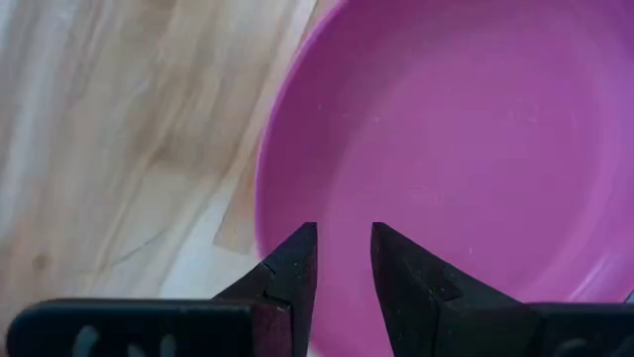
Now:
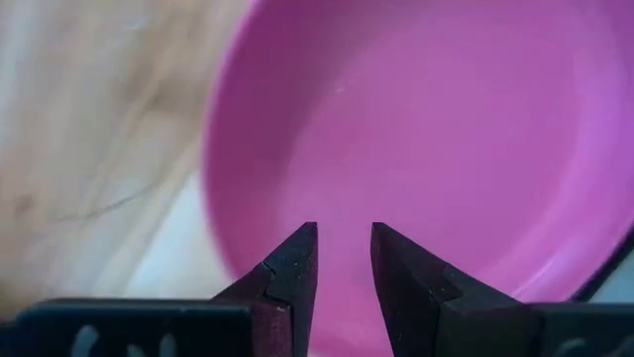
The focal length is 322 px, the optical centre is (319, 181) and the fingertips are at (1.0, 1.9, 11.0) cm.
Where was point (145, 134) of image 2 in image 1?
[151, 186]
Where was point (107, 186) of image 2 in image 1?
[117, 238]
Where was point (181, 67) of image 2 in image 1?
[180, 126]
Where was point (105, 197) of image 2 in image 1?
[115, 249]
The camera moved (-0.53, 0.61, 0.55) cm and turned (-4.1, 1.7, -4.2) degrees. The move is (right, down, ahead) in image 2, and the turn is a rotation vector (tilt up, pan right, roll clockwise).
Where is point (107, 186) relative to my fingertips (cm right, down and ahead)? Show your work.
Same point in image 1: (117, 238)
Lens distortion: small
Corrected for the turn = (117, 238) rotated by (4.1, -1.7, 4.2) degrees = (102, 200)
Disparity in y = 200 - 186 = 14 px
Pixels from centre = 200 - 181 = 19 px
Depth = (focal length × move down - pixels from centre × move ahead) / disparity = (322 × 0.61 - 19 × 0.55) / 14 = (196.42 - 10.45) / 14 = 185.97 / 14 = 13.3 cm
Right of the camera = (x - centre x) × depth / focal length = (107 - 319) × 13.3 / 322 = -8.8 cm
Down from the camera = (y - centre y) × depth / focal length = (186 - 181) × 13.3 / 322 = 0.2 cm
Offset = (right, down, depth) - fingertips = (-8.8, 0.2, 13.3) - (1.0, 1.9, 11.0) = (-9.8, -1.7, 2.3) cm
Between the fingers? no
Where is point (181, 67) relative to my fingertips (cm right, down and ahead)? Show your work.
Same point in image 1: (180, 126)
Lens distortion: small
Corrected for the turn = (180, 126) rotated by (4.1, -1.7, 4.2) degrees = (172, 90)
Disparity in y = 90 - 67 = 23 px
Pixels from centre = 90 - 181 = -91 px
Depth = (focal length × move down - pixels from centre × move ahead) / disparity = (322 × 0.61 - (-91) × 0.55) / 23 = (196.42 - (-50.05)) / 23 = 246.47 / 23 = 10.7 cm
Right of the camera = (x - centre x) × depth / focal length = (181 - 319) × 10.7 / 322 = -4.6 cm
Down from the camera = (y - centre y) × depth / focal length = (67 - 181) × 10.7 / 322 = -3.8 cm
Offset = (right, down, depth) - fingertips = (-4.6, -3.8, 10.7) - (1.0, 1.9, 11.0) = (-5.6, -5.7, -0.3) cm
Between the fingers? no
